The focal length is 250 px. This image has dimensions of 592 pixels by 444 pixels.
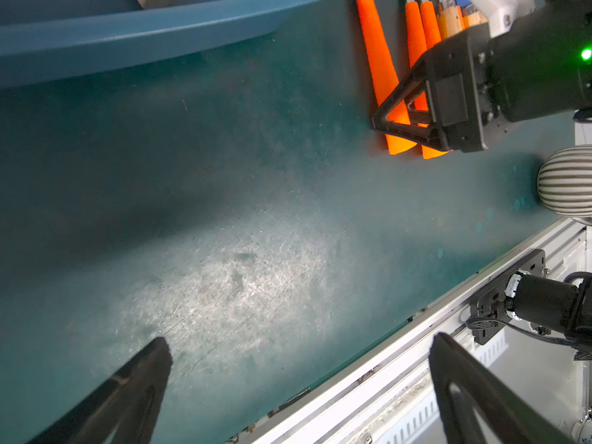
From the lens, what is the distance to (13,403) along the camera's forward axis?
14.1cm

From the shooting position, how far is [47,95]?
0.135 metres

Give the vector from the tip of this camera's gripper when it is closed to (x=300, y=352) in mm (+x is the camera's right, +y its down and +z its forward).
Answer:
(5, 63, 134)

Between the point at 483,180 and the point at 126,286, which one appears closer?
the point at 126,286

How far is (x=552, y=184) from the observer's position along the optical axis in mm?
387

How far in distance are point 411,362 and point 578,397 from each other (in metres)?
0.645

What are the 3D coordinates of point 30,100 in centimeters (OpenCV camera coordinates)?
(-14.5, -6.2, 13.2)

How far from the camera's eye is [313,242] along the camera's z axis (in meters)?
0.225

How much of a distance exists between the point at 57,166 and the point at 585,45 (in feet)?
0.933

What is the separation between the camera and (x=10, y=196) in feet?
0.433

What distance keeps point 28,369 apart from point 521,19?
1.124 ft

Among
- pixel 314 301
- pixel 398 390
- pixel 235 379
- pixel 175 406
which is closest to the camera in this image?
pixel 175 406

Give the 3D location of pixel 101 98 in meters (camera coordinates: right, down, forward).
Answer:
(-0.117, -0.070, 0.146)

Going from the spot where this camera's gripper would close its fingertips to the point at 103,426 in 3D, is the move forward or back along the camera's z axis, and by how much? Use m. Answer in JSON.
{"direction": "back", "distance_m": 0.038}

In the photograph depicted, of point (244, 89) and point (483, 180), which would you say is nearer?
point (244, 89)

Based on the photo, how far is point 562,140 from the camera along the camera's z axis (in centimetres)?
44.9

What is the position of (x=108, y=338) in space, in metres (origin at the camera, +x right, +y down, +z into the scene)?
(-0.121, 0.070, 0.160)

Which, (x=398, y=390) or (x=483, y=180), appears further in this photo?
(x=483, y=180)

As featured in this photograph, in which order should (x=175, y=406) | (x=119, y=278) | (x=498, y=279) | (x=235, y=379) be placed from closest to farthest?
1. (x=119, y=278)
2. (x=175, y=406)
3. (x=235, y=379)
4. (x=498, y=279)

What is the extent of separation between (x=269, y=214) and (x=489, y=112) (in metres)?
0.164

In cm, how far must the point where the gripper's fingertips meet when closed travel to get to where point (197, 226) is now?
11.7

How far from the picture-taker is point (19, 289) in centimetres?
13.7

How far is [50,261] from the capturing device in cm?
14.2

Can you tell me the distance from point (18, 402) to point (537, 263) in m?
0.622

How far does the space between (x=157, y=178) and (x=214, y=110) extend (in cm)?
6.0

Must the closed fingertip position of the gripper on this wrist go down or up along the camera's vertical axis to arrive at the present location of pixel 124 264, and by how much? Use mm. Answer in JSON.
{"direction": "up", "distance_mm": 23}

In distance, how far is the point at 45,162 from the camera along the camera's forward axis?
13.7cm
